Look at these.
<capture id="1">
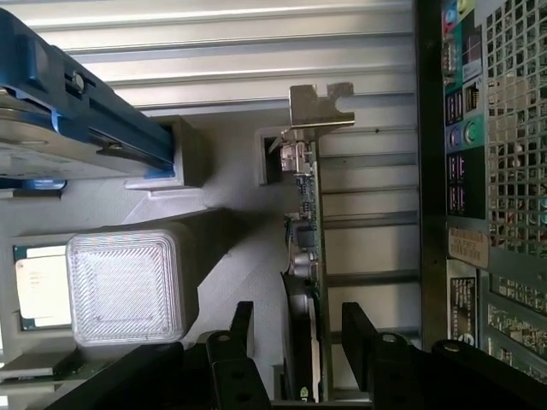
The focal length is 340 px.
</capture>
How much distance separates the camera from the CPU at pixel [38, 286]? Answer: roughly 20.3cm
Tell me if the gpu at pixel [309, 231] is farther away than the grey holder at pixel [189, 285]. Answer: yep
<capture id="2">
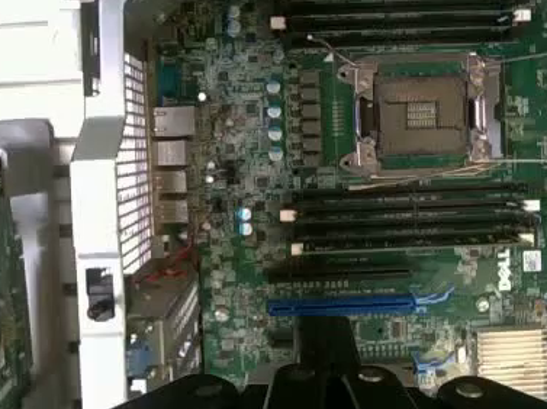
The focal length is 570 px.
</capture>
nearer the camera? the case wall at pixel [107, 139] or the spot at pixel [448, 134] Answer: the case wall at pixel [107, 139]
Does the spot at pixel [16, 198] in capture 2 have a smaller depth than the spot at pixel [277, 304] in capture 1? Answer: nope
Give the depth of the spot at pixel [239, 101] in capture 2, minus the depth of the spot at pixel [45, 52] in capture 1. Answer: 27.5cm
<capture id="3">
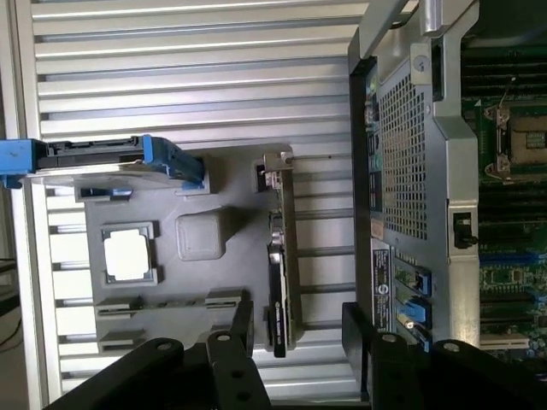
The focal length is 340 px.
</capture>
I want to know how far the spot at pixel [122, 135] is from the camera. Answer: roughly 35.2cm
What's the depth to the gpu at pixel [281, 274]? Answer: roughly 27.3cm
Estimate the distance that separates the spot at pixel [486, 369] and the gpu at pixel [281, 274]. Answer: roughly 19.3cm
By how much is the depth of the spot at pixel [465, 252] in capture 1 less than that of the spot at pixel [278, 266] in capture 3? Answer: 8.8cm
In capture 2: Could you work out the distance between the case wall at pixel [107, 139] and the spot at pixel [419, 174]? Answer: roughly 20.8cm
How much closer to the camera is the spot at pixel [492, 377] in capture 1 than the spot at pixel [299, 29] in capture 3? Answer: 26.3cm
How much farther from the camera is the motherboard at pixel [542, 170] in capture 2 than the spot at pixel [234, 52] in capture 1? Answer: 13.1cm
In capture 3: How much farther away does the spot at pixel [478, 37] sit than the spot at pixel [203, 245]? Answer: roughly 10.5cm
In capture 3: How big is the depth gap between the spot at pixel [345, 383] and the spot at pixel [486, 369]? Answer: roughly 27.4cm
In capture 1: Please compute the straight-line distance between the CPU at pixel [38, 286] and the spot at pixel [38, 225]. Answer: roughly 4.1cm
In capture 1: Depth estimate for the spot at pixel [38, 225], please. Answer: roughly 21.7cm
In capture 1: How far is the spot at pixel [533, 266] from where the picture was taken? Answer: roughly 13.8cm
